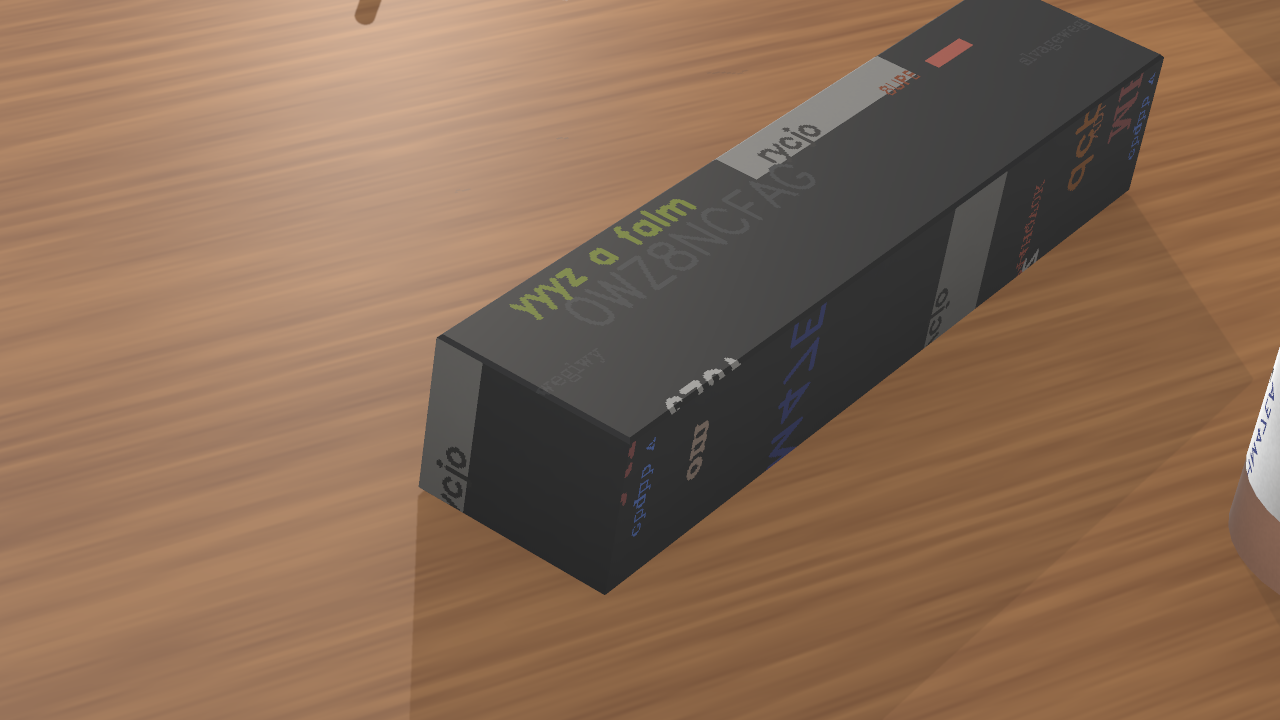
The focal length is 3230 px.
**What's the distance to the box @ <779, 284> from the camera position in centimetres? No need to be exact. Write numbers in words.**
sixty-three centimetres

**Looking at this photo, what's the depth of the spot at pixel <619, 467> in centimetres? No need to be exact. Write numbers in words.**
fifty-nine centimetres

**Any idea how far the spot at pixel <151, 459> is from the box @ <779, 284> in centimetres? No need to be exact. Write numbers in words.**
thirteen centimetres

